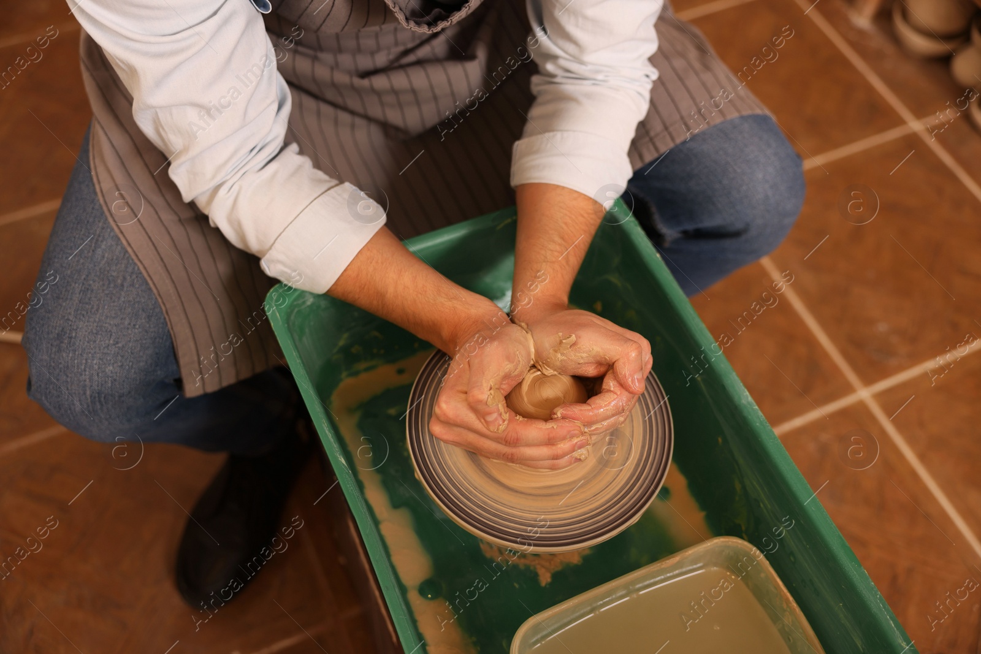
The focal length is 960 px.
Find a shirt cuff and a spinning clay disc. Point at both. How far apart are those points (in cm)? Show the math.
Shirt cuff: pixel (324, 238), depth ≈ 84.4 cm
Spinning clay disc: pixel (544, 492), depth ≈ 82.2 cm
Gap in the image plane ≈ 29.3 cm
Depth gap = 84.4 - 82.2 = 2.2 cm
Distance = √(gap in the image plane² + depth gap²) = √(29.3² + 2.2²) = 29.4 cm
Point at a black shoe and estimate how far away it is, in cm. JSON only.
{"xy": [240, 520], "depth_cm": 115.3}
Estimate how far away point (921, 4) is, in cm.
163.1
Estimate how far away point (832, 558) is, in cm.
74.6
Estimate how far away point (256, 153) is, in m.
0.858
